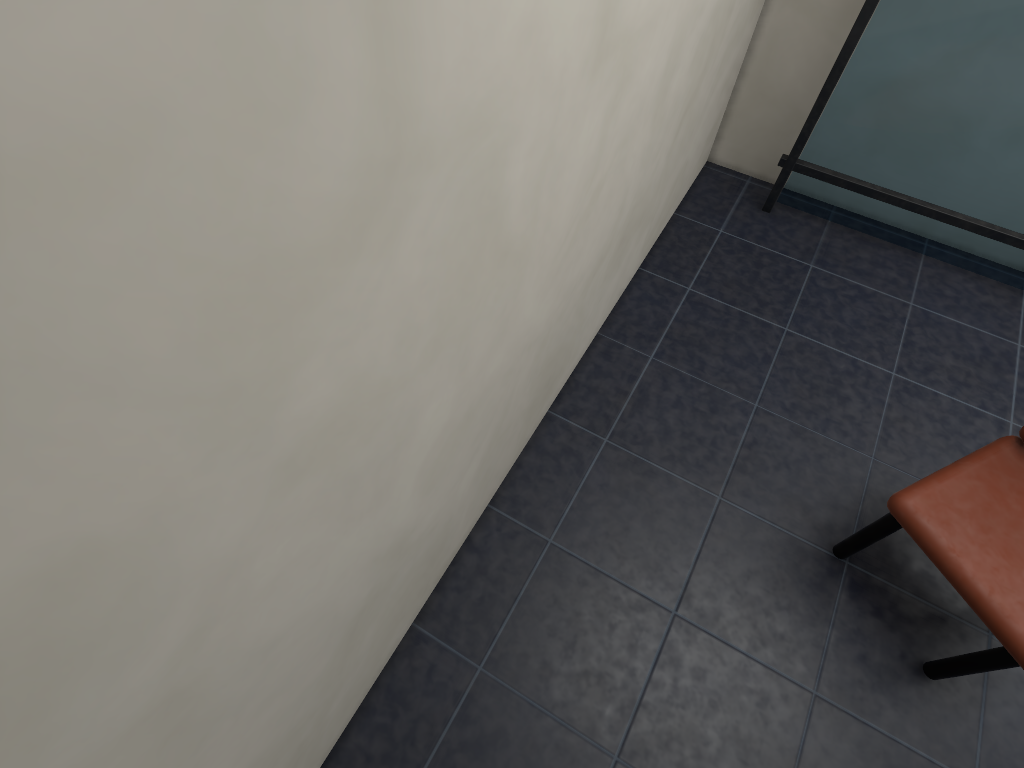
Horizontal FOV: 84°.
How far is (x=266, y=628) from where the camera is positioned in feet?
2.925

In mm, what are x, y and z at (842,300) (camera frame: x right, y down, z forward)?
(1499, -379, 2563)

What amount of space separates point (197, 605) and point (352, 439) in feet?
0.952

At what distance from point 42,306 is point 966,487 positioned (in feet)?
6.638

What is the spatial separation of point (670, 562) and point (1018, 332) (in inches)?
77.98

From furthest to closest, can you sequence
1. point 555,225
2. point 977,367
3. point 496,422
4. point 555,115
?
point 977,367, point 496,422, point 555,225, point 555,115

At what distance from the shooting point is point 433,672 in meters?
1.695

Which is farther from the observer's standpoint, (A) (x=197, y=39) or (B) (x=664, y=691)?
(B) (x=664, y=691)

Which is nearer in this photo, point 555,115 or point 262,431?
point 262,431

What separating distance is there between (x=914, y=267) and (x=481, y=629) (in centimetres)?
258.0

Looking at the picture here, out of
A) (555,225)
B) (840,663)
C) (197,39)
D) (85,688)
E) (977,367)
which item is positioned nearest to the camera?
(197,39)

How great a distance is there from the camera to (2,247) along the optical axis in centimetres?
34.5

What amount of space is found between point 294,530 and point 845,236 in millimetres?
2940

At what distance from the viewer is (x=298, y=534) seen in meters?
0.847

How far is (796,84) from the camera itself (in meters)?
2.608

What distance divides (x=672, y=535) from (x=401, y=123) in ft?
5.534

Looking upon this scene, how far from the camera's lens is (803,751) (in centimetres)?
161.2

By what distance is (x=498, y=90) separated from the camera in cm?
78.6

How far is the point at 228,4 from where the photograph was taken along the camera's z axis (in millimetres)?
402

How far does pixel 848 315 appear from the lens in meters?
2.515

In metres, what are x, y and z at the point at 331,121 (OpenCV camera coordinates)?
(-0.172, -0.250, 0.537)

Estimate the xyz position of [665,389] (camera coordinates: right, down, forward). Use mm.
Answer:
(618, 22, 2272)

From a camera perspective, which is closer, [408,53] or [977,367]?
[408,53]
